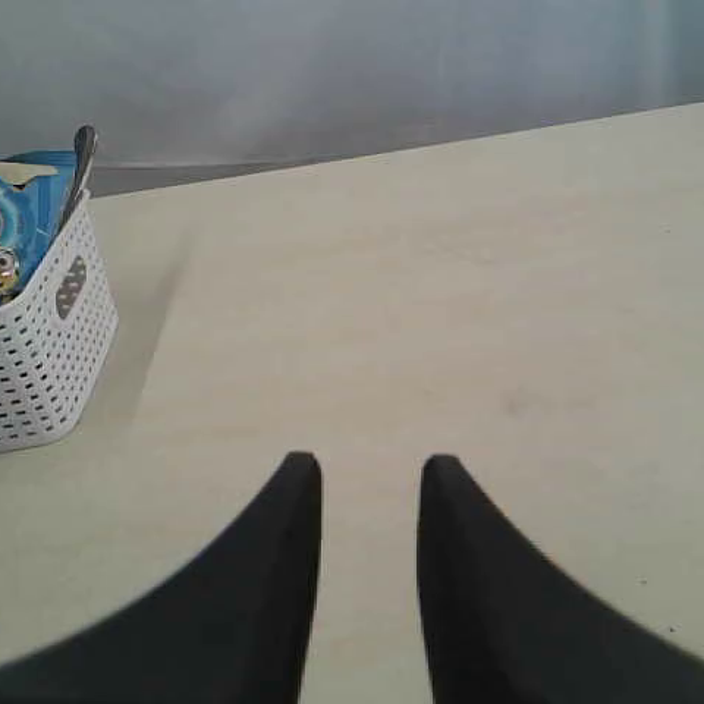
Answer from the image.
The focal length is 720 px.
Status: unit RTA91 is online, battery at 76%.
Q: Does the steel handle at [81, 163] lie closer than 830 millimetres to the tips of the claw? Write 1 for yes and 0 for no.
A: 1
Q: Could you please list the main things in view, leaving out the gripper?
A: White basket, blue packet, metal utensil, pale tabletop
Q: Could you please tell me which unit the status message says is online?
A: The unit that is online is RTA91.
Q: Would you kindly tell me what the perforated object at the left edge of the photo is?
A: A white plastic basket
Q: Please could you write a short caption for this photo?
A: A robot gripper reaches over a mostly bare, light-coloured surface.
